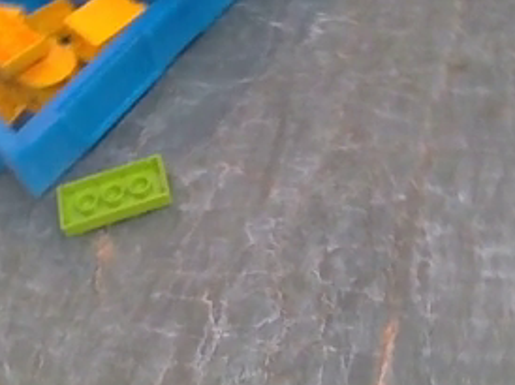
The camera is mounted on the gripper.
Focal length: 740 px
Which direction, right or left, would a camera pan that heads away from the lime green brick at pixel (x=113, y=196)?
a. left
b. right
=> b.
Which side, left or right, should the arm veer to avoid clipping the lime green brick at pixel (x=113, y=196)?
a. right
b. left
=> a.
